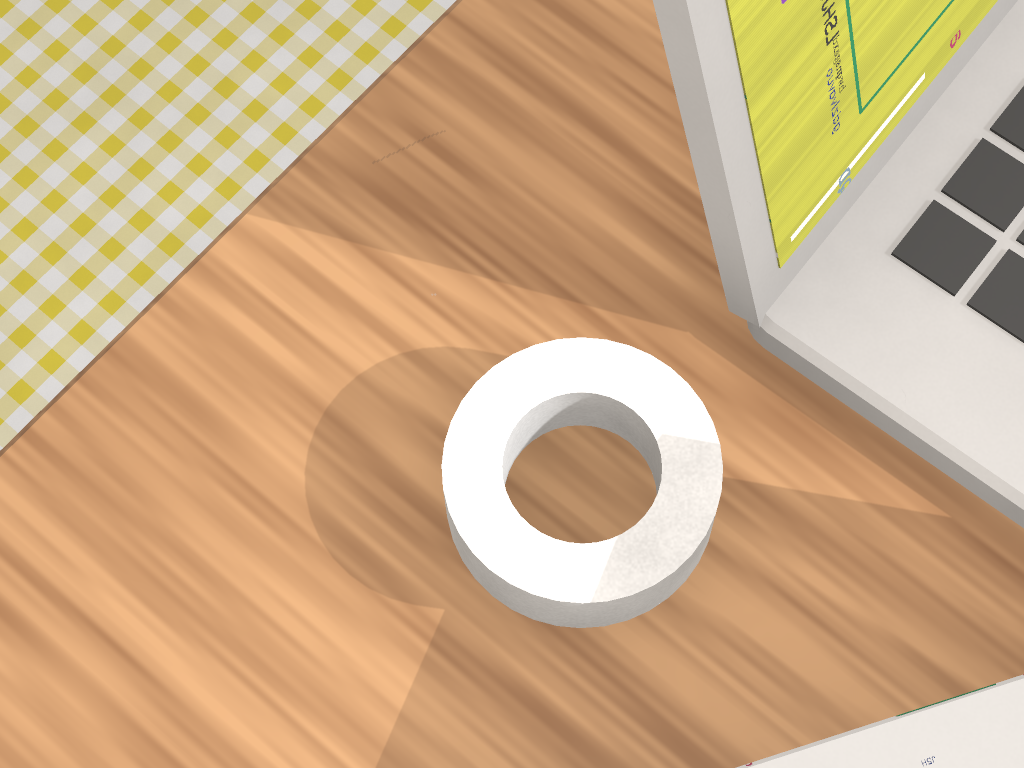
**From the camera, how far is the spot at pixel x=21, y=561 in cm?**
40.3

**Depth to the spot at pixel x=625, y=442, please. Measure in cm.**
41.1

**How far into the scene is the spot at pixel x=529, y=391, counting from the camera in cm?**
39.5

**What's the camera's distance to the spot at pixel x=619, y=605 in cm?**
38.4

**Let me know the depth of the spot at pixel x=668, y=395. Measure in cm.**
39.5

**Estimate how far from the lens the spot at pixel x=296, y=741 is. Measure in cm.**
38.9

